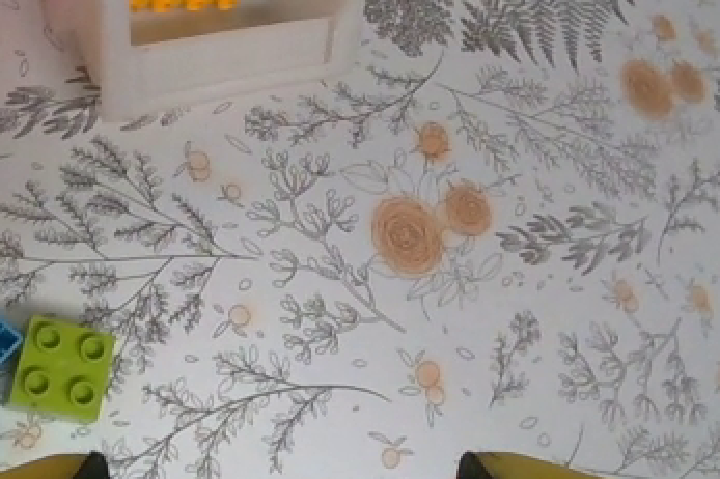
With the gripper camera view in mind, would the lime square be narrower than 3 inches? yes
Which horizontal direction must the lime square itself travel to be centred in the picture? right
